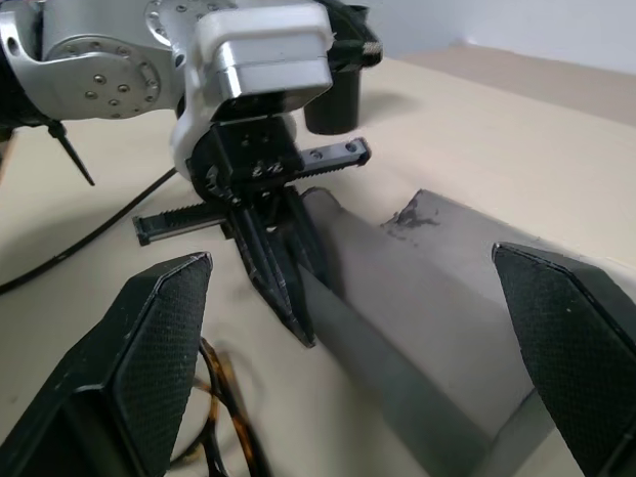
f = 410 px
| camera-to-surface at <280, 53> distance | 135 millimetres. |
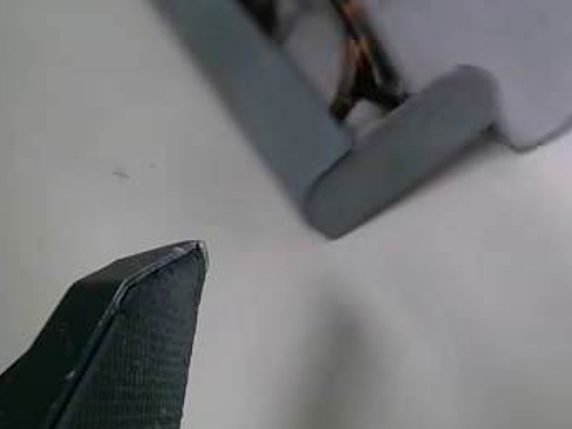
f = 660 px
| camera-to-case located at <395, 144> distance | 175 millimetres. |
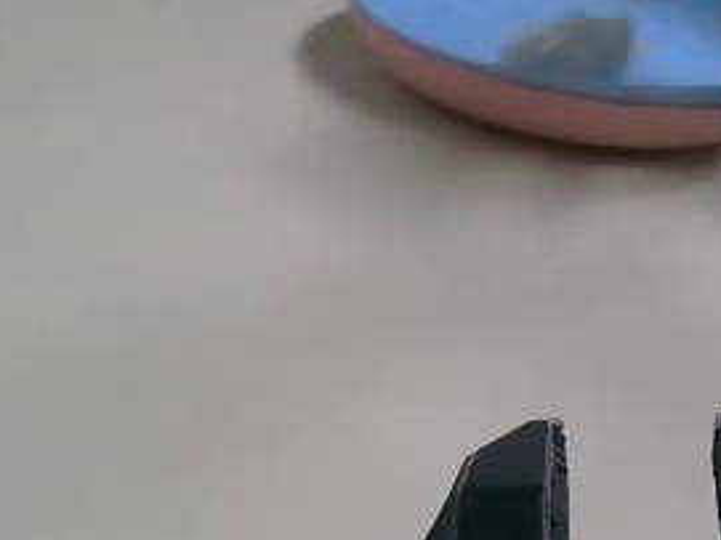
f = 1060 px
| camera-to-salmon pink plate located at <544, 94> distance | 365 millimetres. |
